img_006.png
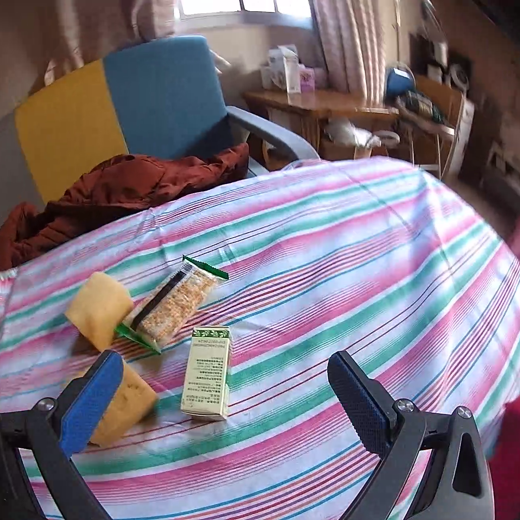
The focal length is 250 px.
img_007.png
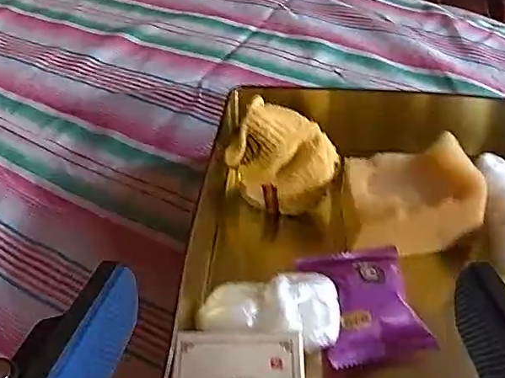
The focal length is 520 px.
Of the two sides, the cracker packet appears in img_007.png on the right.
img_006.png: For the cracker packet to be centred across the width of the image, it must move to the right.
